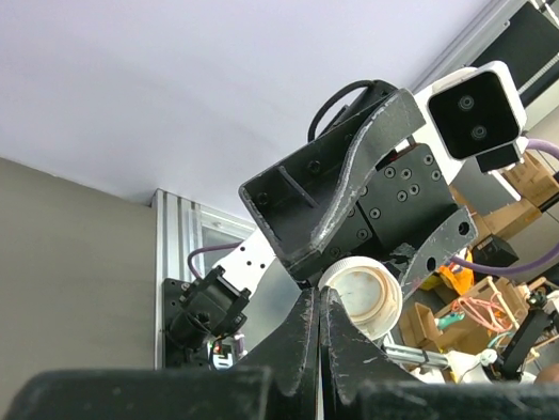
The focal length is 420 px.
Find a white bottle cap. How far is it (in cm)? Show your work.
Location: (369, 291)
Edges: (337, 262), (395, 323)
Apparent span = sqrt((395 - 337)**2 + (323 - 262)**2) = 84 px
True span ~ 3.2 cm
Depth = focal length * true span / apparent span = 420 * 3.2 / 84 = 16.0 cm
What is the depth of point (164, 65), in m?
0.628
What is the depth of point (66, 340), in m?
0.532
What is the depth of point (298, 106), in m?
0.743
